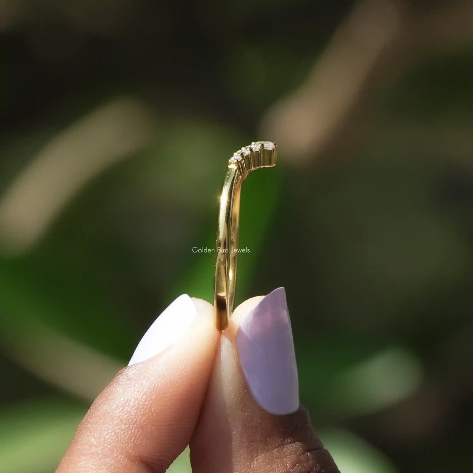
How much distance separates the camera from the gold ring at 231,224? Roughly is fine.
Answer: approx. 3 inches
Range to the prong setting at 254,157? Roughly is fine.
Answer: approx. 3 inches
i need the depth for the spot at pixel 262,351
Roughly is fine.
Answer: approx. 3 inches
